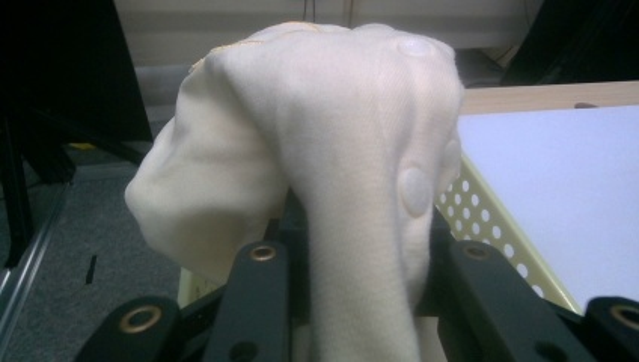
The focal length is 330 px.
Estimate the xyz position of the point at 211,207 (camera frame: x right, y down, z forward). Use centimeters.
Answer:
(-3.3, 0.8, 10.0)

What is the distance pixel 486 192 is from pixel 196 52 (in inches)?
52.77

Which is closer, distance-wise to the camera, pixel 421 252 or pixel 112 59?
pixel 421 252

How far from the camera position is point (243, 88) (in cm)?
9.0

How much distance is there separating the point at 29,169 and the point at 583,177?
1.546 meters

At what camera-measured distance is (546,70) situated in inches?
57.19

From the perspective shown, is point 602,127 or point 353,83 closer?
point 353,83

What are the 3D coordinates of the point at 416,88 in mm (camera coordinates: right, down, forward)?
(25, -24, 84)

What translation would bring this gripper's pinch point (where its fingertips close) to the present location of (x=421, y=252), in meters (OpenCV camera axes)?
(0.015, 0.010, -0.035)

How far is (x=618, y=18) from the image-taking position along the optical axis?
1.179 metres

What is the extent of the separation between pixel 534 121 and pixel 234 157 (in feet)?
1.621

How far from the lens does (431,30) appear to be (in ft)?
5.180

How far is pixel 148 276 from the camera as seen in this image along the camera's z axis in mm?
947

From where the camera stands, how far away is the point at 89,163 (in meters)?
1.229

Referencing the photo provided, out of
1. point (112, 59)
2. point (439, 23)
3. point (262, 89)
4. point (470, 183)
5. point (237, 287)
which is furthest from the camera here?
point (439, 23)

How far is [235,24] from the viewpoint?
128.1 centimetres

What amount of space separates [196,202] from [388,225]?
61 mm

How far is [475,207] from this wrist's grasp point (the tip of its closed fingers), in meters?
0.173

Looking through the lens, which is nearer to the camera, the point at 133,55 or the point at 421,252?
the point at 421,252

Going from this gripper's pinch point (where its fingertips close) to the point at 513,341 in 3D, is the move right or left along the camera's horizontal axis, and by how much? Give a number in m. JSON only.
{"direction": "right", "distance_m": 0.019}

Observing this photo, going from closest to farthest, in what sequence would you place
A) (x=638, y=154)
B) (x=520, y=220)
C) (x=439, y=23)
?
(x=520, y=220) < (x=638, y=154) < (x=439, y=23)

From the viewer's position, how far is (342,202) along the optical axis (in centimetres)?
7.1

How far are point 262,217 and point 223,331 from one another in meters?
0.049

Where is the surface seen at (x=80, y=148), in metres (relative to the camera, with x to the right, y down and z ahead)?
(-0.921, -0.125, 1.249)

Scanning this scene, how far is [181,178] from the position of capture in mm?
102

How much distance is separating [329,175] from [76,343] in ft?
3.424

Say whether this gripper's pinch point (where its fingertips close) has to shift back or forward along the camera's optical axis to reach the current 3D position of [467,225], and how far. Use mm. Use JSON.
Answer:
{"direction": "forward", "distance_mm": 144}
